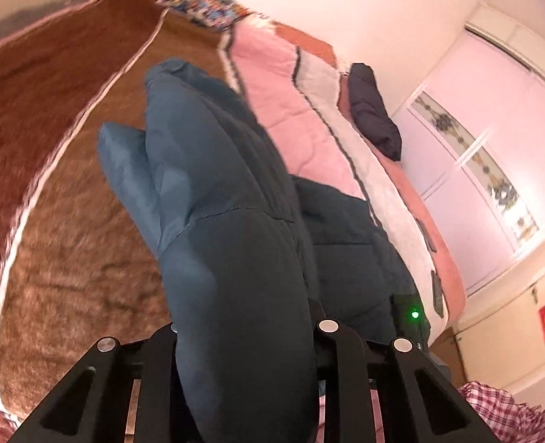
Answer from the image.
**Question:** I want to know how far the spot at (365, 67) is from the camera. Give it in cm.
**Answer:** 137.7 centimeters

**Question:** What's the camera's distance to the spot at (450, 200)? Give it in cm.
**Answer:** 162.4 centimeters

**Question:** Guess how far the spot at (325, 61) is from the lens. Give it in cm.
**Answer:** 132.9 centimeters

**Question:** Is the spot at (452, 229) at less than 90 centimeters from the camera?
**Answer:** no

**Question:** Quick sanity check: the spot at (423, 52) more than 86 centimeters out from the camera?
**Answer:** yes

